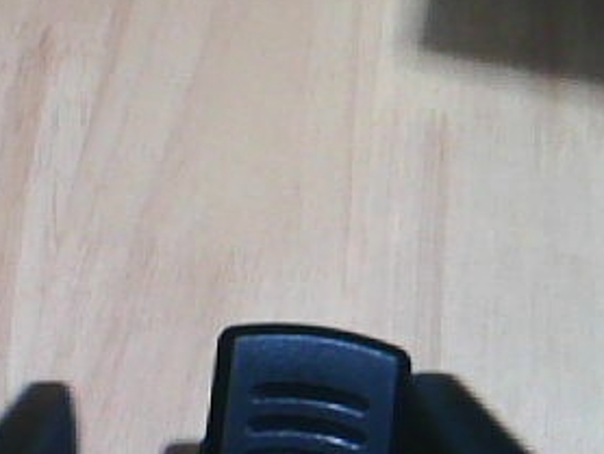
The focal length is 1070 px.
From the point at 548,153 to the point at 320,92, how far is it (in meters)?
0.063

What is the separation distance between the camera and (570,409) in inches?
10.29

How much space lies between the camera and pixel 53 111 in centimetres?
28.7

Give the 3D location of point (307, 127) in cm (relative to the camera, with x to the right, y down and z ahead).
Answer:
(0.1, -2.7, 28.9)

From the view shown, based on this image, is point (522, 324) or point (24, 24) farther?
point (24, 24)

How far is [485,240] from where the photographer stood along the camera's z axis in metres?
0.278

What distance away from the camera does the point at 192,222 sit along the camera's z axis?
27.5 cm

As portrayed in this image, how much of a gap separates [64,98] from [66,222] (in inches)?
1.49

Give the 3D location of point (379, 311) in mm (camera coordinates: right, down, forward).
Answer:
(19, 21, 268)

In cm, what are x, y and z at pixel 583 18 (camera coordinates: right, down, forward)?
(8.0, -6.0, 31.1)

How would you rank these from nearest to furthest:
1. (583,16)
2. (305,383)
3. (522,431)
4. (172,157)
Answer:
(305,383) < (522,431) < (172,157) < (583,16)

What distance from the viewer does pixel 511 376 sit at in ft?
0.863

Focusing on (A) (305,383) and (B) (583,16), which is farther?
(B) (583,16)

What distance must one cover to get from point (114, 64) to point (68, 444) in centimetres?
20.7

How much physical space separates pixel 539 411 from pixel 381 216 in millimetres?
61

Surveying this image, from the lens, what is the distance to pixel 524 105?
0.297 meters

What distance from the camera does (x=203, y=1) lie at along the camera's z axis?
12.05 inches

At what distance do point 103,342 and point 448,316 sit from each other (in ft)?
0.279

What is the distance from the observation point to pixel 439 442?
10.1 centimetres

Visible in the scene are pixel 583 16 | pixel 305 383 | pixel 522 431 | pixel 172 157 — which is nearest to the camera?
pixel 305 383

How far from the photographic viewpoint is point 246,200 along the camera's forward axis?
278 millimetres

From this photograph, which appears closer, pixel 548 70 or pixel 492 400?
pixel 492 400

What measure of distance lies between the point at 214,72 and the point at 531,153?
89mm
